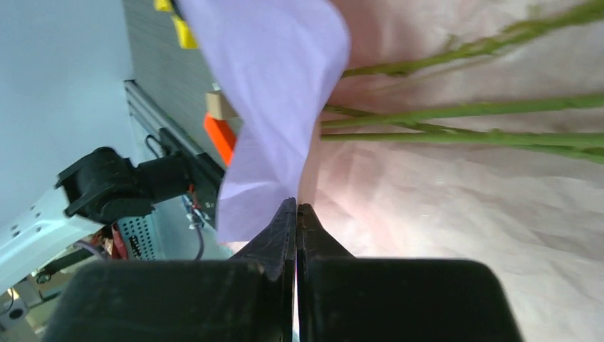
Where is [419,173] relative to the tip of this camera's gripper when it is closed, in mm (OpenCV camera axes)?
(68, -16, 23)

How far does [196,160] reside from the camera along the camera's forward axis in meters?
0.43

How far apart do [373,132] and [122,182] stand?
327 millimetres

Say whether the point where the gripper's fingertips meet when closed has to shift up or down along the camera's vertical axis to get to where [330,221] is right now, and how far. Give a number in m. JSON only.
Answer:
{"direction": "down", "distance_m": 0.022}

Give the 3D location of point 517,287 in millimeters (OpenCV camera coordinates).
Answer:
(104, 56, 148)

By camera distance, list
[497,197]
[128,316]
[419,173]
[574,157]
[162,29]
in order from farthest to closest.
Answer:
[162,29] > [419,173] > [497,197] > [574,157] > [128,316]

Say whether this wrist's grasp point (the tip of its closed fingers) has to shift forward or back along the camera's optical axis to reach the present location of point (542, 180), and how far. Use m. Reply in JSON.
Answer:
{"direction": "back", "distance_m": 0.022}

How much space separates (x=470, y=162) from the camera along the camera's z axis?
0.15 meters

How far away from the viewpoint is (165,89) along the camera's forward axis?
46.3 centimetres

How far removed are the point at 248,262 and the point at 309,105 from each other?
0.454ft

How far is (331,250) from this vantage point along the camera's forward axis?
0.281 feet

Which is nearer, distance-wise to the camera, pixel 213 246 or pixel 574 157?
pixel 574 157

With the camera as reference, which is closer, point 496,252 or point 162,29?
point 496,252

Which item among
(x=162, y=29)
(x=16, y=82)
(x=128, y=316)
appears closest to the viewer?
(x=128, y=316)

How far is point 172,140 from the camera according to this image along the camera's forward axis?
0.48 m

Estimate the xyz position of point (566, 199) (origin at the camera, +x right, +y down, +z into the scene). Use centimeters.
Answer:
(10.6, 1.1, 12.3)

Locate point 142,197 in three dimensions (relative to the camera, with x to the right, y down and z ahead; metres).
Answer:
(-0.209, 0.032, 0.397)

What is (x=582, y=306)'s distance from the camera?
5.11 inches

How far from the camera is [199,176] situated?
0.42 metres

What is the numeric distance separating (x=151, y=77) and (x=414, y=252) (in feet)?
1.60

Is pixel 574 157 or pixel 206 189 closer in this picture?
pixel 574 157

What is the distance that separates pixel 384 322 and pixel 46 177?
804 mm

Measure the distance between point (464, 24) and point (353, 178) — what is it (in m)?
0.11

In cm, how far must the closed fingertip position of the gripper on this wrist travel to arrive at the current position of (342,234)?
9.8

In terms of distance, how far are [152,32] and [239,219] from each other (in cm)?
34.2

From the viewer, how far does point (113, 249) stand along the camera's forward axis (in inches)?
29.42

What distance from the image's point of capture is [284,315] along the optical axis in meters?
0.06
